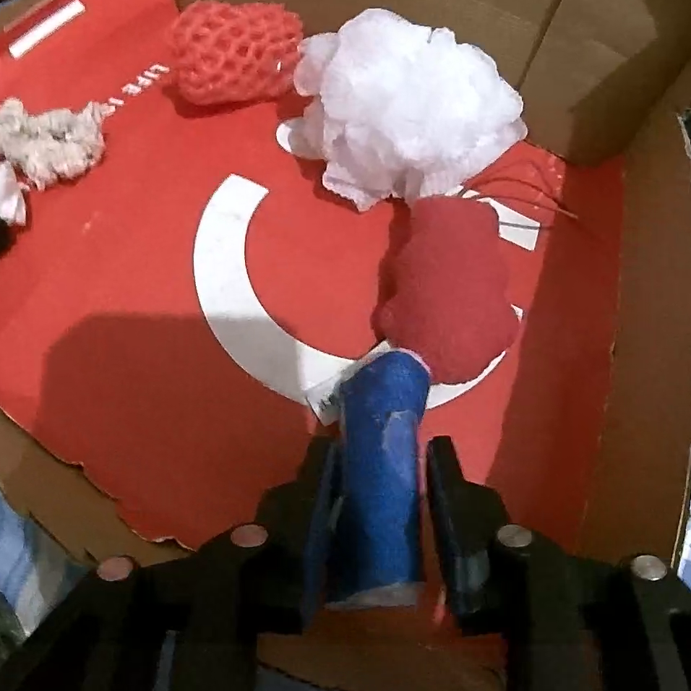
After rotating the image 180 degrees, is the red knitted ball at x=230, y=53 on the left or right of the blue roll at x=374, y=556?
Right
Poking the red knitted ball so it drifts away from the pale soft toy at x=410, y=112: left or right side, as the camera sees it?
Right
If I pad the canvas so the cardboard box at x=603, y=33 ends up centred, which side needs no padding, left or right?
Left
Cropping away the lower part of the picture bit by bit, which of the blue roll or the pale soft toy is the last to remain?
The pale soft toy
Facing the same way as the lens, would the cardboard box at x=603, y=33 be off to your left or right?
Right
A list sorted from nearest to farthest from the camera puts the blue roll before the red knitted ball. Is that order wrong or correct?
Correct
